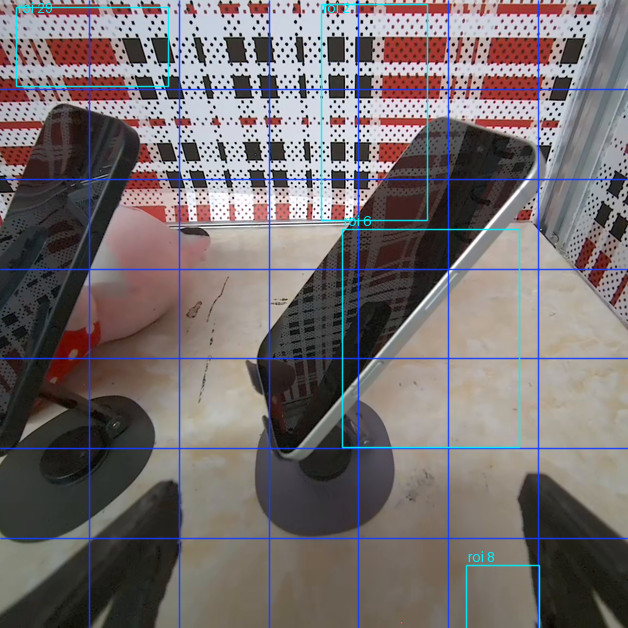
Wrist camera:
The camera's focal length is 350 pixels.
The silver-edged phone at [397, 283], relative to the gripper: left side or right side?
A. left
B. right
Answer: B
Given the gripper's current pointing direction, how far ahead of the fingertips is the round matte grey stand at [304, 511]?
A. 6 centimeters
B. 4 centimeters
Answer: A
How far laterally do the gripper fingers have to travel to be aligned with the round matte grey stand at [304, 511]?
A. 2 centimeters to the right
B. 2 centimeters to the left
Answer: B
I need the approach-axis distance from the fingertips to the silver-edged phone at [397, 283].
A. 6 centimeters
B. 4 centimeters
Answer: A
